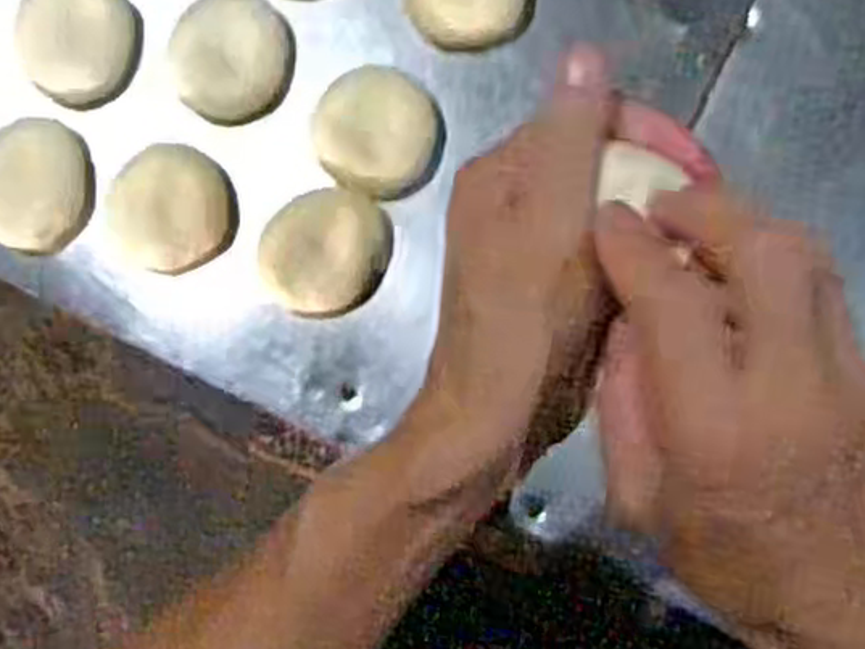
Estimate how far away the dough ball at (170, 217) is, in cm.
55.9
